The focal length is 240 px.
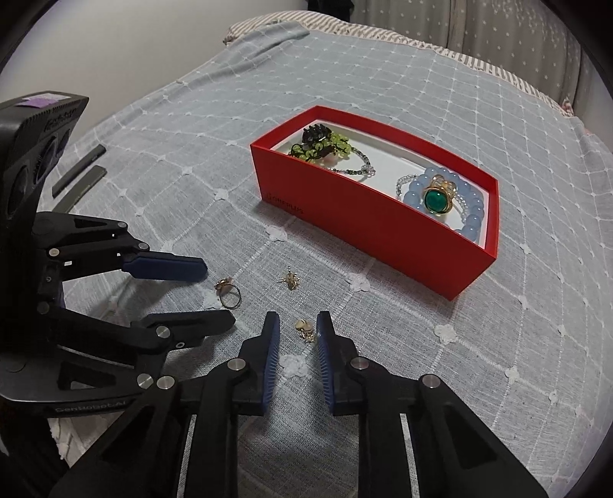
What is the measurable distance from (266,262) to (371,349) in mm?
93

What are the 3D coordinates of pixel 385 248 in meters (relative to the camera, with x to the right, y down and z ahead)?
(0.058, -0.007, 0.151)

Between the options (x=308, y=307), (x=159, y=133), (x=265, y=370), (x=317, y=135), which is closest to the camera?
(x=265, y=370)

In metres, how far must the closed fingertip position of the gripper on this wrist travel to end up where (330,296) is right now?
0.03

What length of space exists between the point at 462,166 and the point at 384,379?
0.571ft

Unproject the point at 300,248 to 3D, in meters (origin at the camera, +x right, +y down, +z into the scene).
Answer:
(0.001, -0.007, 0.174)

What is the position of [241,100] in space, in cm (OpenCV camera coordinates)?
(-11.4, -31.2, 37.8)

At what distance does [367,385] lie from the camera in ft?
0.22

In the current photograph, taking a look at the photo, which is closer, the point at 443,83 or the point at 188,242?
the point at 188,242

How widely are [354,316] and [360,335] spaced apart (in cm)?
1.3

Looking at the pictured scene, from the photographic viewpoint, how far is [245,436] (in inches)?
3.94

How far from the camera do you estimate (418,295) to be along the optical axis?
0.15 metres

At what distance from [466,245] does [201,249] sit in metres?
0.18

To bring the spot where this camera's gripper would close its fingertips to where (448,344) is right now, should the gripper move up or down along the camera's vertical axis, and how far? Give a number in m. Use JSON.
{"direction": "down", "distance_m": 0.020}

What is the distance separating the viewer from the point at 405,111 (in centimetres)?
32.9

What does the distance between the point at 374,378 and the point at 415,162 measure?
169mm

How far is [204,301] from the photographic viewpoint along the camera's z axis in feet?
0.49

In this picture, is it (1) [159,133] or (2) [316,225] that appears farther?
(1) [159,133]

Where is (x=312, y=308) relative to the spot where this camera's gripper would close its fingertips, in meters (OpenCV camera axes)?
(0.007, -0.005, 0.017)

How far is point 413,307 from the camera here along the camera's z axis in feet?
0.46

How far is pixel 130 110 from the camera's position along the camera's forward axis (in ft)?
1.45

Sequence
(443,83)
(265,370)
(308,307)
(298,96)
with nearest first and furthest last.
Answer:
(265,370)
(308,307)
(298,96)
(443,83)

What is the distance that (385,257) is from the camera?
15.8cm

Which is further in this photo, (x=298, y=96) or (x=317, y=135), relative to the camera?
(x=298, y=96)

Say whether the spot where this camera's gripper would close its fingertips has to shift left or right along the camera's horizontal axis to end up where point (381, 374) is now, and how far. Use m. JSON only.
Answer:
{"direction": "right", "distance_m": 0.028}

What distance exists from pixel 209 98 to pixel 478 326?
1.974 feet

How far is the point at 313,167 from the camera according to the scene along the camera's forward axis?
138 millimetres
